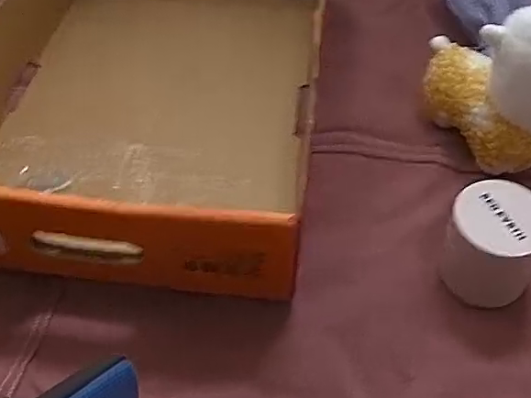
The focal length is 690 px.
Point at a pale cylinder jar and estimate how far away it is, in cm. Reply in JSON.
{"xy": [493, 246], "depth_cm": 34.8}
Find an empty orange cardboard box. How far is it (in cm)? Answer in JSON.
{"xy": [105, 223], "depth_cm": 31.3}
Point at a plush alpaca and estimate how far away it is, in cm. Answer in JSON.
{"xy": [503, 96], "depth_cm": 40.3}
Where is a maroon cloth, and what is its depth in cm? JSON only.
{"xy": [361, 355], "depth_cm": 34.8}
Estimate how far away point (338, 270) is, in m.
0.382
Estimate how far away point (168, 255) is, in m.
0.331
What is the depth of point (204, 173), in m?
0.421
